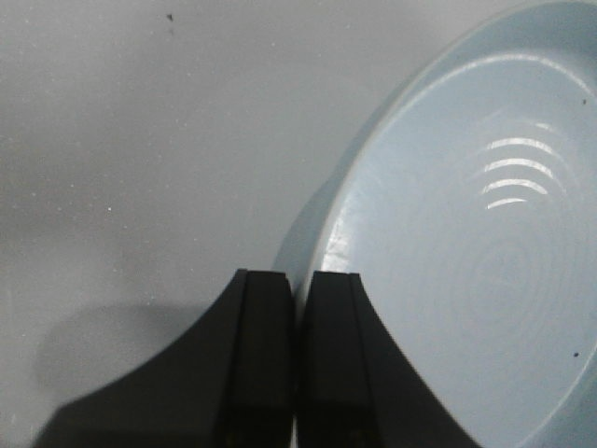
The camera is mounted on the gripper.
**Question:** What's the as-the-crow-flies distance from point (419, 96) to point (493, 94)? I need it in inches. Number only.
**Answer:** 1.1

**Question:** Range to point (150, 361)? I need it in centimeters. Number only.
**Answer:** 7.6

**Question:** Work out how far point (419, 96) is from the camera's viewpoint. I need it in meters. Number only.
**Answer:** 0.137

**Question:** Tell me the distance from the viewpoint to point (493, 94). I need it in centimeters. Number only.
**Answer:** 14.7

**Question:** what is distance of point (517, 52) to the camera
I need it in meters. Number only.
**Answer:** 0.144

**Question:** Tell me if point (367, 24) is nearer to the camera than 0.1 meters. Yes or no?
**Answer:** no

